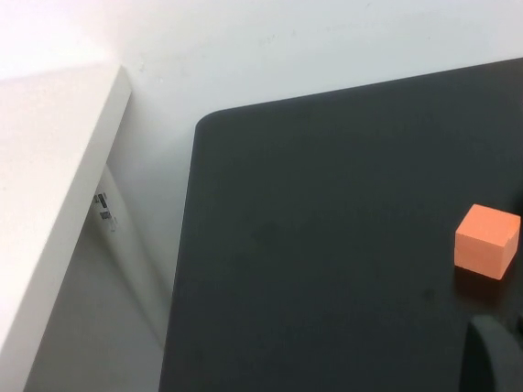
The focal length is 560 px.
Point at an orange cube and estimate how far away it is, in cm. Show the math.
Position in the image: (486, 240)
Edge pixels: (477, 273), (495, 209)
Size in pixels = √((495 - 477)² + (273 - 209)²) = 66 px
Real size ≈ 5.5 cm
Depth = focal length × real size / size in pixels = 560 × 5.5 / 66 = 46.7 cm
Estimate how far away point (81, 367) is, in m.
1.162
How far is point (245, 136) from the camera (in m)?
0.681
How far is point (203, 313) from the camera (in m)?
0.470
